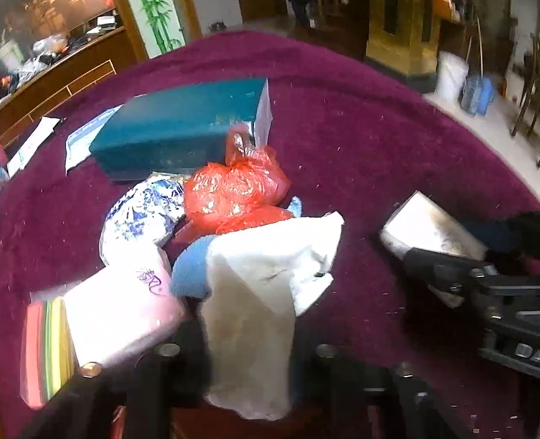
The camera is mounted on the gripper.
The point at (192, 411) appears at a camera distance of 11 cm.
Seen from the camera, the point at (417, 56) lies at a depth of 147 cm.
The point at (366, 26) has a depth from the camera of 191 cm.
